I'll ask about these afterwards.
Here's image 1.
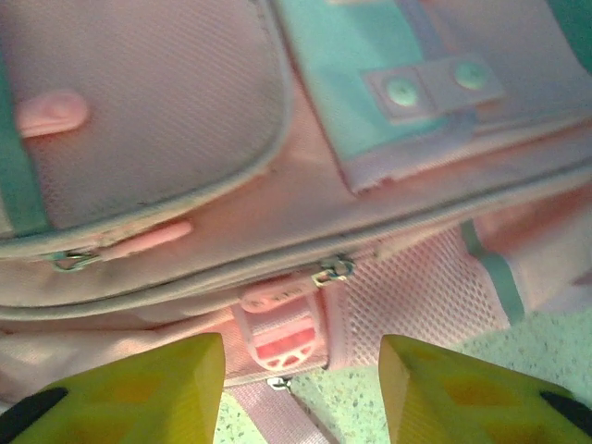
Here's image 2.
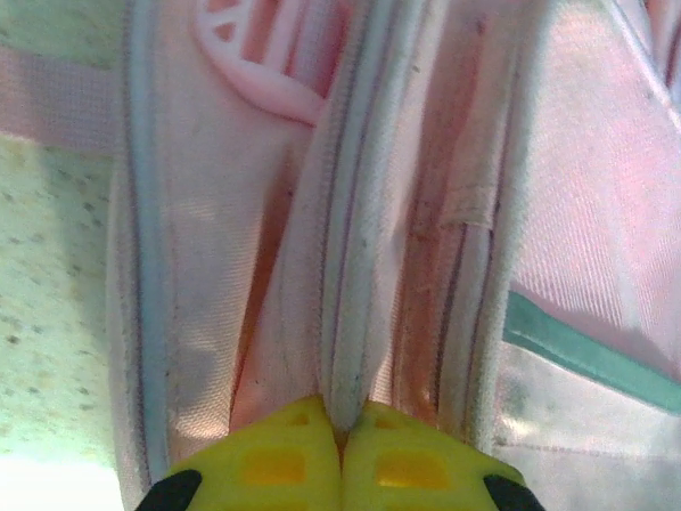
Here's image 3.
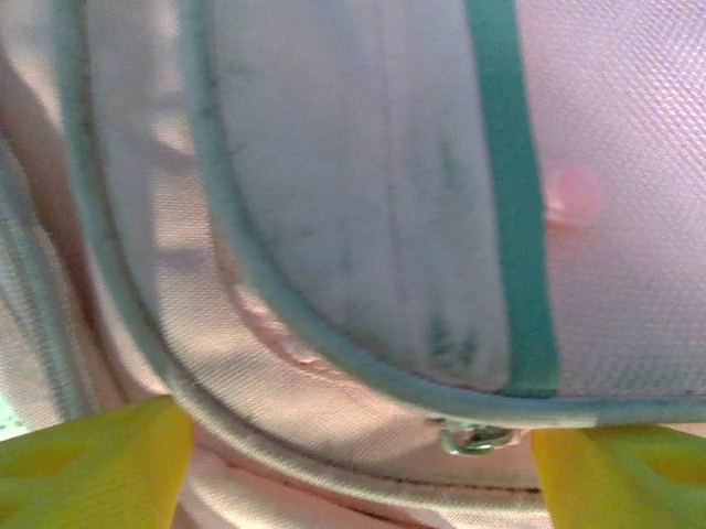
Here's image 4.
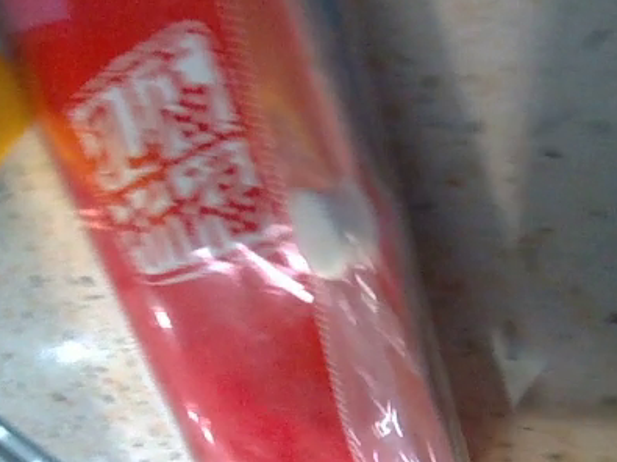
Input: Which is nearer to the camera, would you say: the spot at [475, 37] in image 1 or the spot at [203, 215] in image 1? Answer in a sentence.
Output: Checking the spot at [475, 37] in image 1 against the spot at [203, 215] in image 1, the one with less depth is the spot at [203, 215] in image 1.
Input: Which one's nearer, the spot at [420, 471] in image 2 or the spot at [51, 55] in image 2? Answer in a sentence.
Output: Of the spot at [51, 55] in image 2 and the spot at [420, 471] in image 2, the one nearer the lens is the spot at [420, 471] in image 2.
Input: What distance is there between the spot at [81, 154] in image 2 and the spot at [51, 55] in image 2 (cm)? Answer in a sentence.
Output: distance from the spot at [81, 154] in image 2 to the spot at [51, 55] in image 2 is roughly 2.8 centimeters
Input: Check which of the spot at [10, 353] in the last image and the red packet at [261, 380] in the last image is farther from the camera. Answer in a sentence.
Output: Between the spot at [10, 353] in the last image and the red packet at [261, 380] in the last image, the one lying at greater depth is the spot at [10, 353] in the last image.
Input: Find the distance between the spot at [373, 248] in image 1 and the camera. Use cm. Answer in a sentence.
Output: The z-distance from the camera to the spot at [373, 248] in image 1 is 14.1 centimeters.
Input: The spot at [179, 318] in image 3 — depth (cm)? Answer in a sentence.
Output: The spot at [179, 318] in image 3 is at a depth of 9.1 centimeters.
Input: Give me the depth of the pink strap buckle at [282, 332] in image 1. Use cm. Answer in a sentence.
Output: Measured from the camera, the pink strap buckle at [282, 332] in image 1 is 14.3 centimeters away.
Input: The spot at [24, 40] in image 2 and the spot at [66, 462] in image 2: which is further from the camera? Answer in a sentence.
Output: Out of the spot at [24, 40] in image 2 and the spot at [66, 462] in image 2, the one further from the camera is the spot at [66, 462] in image 2.
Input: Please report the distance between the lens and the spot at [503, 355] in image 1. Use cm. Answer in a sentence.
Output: The distance from the camera to the spot at [503, 355] in image 1 is 23.1 centimeters.
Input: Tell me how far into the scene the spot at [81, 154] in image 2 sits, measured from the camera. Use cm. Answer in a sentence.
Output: Measured from the camera, the spot at [81, 154] in image 2 is 13.4 centimeters away.
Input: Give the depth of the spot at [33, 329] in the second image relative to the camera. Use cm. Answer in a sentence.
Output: Along the camera's viewing axis, the spot at [33, 329] in the second image is 13.3 centimeters out.
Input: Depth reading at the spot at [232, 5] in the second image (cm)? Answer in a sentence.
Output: The range from the camera to the spot at [232, 5] in the second image is 13.0 centimeters.
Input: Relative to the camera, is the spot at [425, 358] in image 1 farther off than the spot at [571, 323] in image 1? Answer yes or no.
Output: no
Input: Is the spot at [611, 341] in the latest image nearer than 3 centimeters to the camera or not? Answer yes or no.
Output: no
